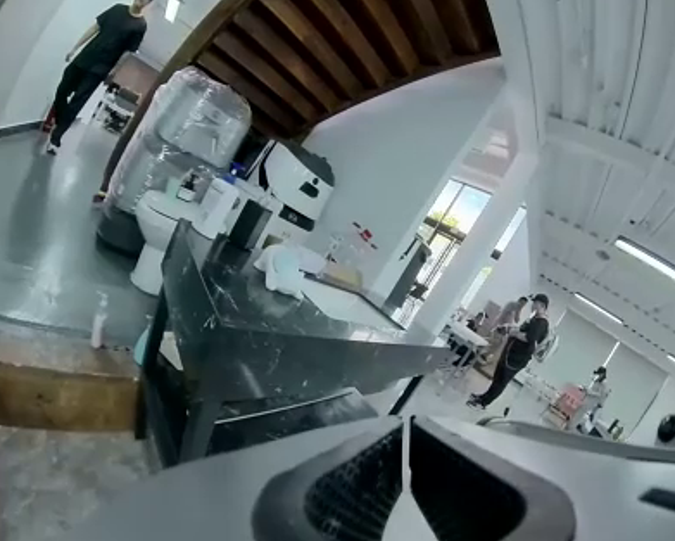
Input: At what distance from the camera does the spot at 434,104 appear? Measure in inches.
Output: 67.6
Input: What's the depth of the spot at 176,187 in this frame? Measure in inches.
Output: 48.2
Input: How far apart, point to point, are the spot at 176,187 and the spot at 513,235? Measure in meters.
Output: 4.671
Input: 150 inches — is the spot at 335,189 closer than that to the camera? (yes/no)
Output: Yes.
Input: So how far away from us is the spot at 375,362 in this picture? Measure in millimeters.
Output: 650
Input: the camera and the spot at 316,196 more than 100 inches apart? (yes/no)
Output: No.
